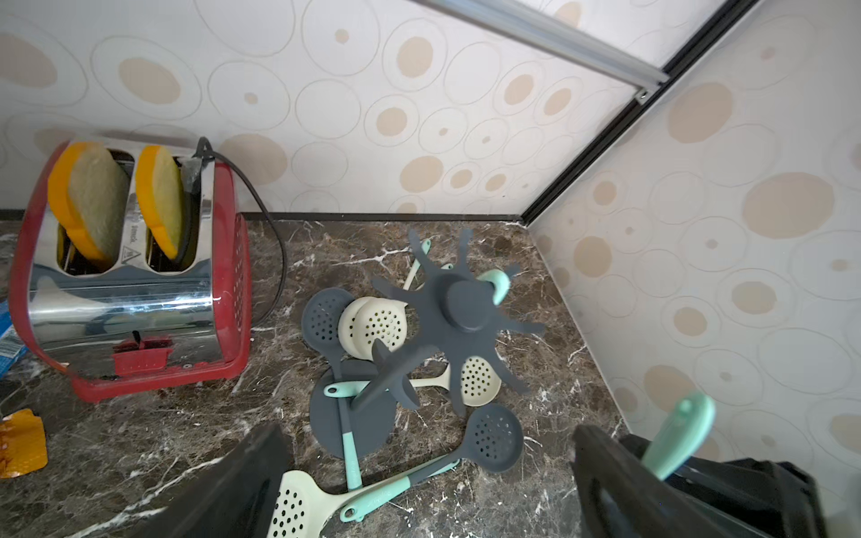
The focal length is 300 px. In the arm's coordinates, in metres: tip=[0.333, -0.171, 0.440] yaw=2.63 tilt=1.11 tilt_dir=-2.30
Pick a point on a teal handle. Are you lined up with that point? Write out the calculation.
Teal handle: at (695, 408)
Spot straight below the gripper: (307, 476)
Error right in the image ≈ 0.145 m
Error up in the image ≈ 0.018 m
Image right, in the arm's axes = (cos(yaw), sin(yaw)) = (cos(2.63), sin(2.63)) = (-0.872, 0.490)
Image up, in the arm's axes = (-sin(yaw), cos(yaw)) = (-0.490, -0.872)
Move = error right × image right + error up × image up = 0.145 × (-0.872, 0.490) + 0.018 × (-0.490, -0.872) = (-0.135, 0.055) m
New position = tip + move = (0.333, -0.171) + (-0.135, 0.055) = (0.198, -0.116) m
Length of the move = √((-0.135)² + 0.055²) = 0.146 m
Lined up (within 0.02 m)? 0.146 ≥ 0.02, so no
